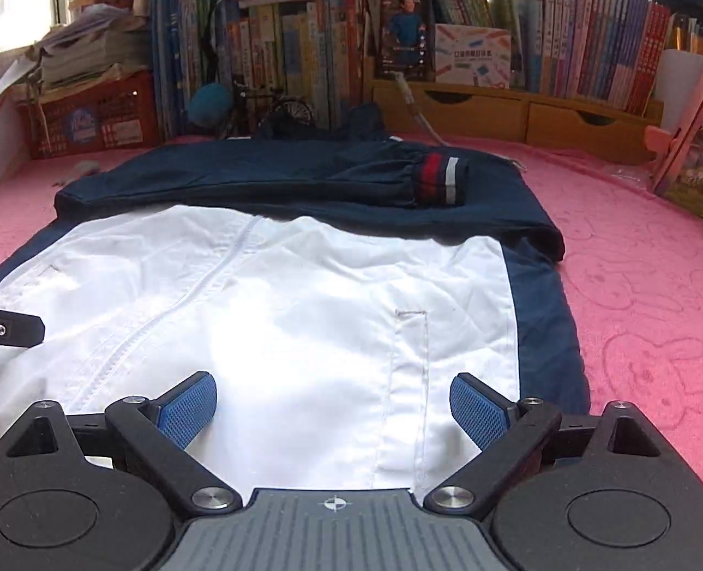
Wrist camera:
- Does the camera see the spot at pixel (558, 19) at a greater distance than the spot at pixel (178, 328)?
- Yes.
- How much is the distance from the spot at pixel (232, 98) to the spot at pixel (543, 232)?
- A straight line from the spot at pixel (232, 98) to the spot at pixel (543, 232) would be 53.7 cm long.
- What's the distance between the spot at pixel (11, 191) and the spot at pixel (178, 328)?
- The spot at pixel (178, 328) lies at a distance from the spot at pixel (11, 191) of about 62.6 cm.
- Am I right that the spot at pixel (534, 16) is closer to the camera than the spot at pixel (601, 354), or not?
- No.
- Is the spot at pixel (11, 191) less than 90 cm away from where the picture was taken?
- Yes.
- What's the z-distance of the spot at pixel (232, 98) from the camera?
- Looking through the camera, the spot at pixel (232, 98) is about 60.2 cm away.
